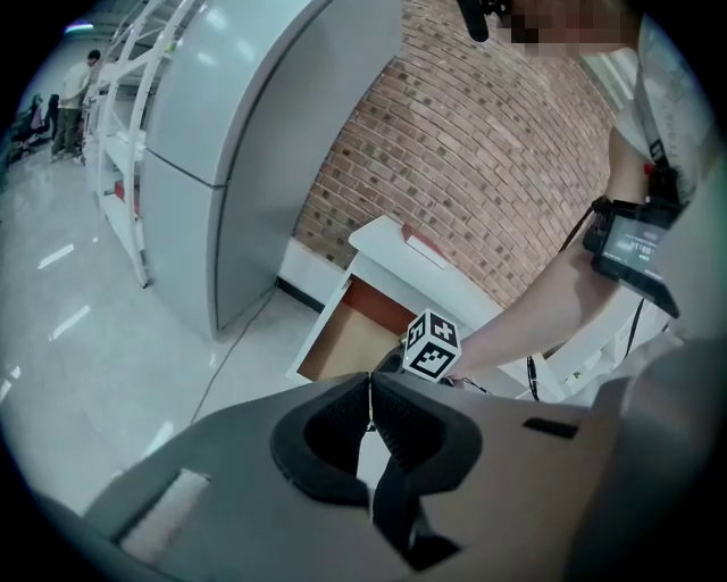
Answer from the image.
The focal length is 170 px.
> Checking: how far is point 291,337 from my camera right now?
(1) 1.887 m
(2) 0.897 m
2
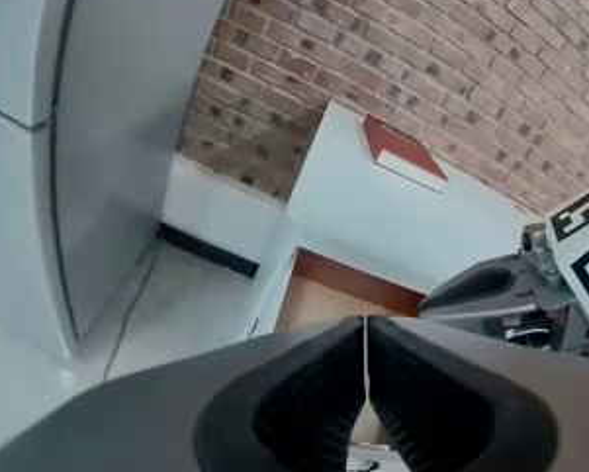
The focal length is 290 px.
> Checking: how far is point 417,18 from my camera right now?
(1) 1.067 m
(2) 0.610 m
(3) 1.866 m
2
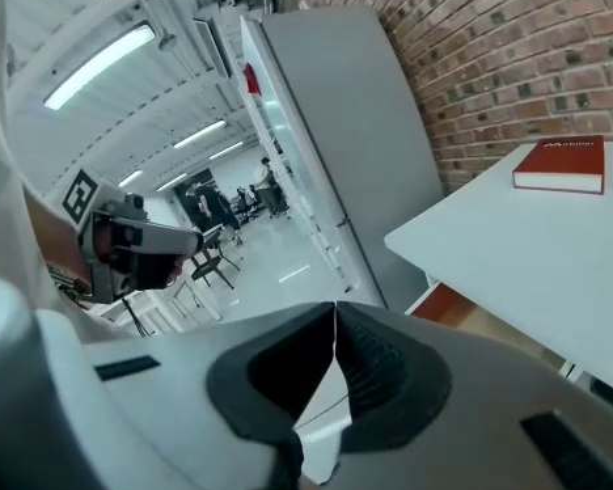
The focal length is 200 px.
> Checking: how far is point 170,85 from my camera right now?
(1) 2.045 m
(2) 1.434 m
1
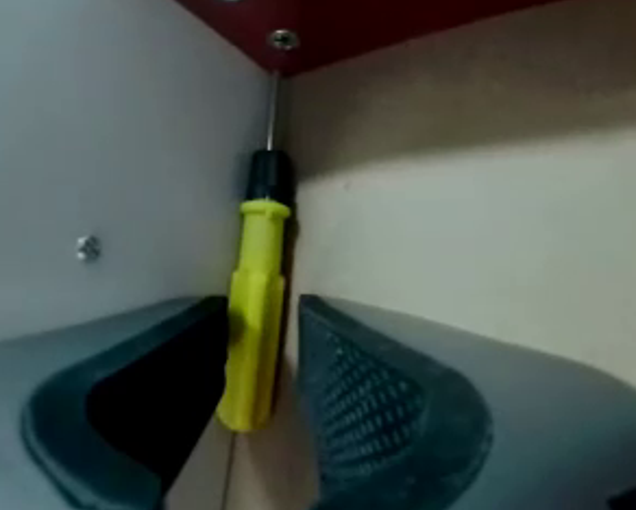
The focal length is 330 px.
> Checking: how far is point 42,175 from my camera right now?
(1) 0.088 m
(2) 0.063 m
2
